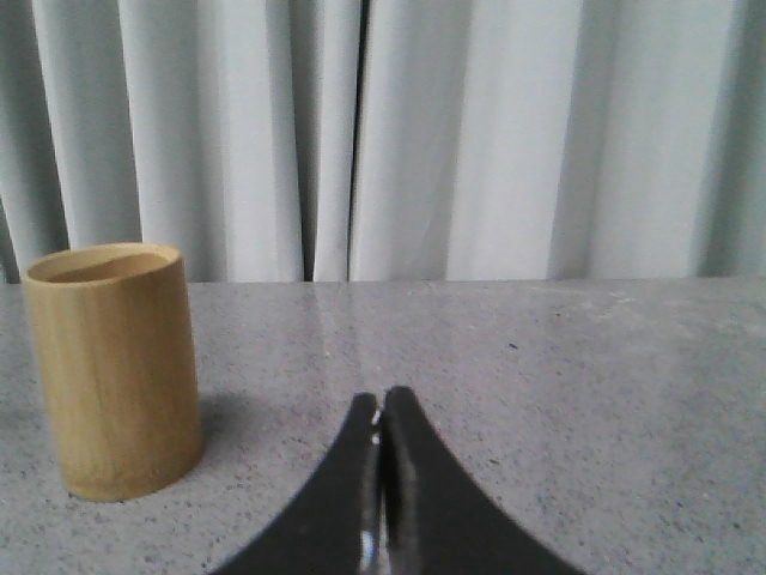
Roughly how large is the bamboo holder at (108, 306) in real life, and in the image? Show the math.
Real size ≈ 14.9 cm
Edge pixels: (98, 245), (140, 495)
Size in pixels = √((140 - 98)² + (495 - 245)²) = 254 px
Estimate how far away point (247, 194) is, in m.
0.683
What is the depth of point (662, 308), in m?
0.601
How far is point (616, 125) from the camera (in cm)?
67.7
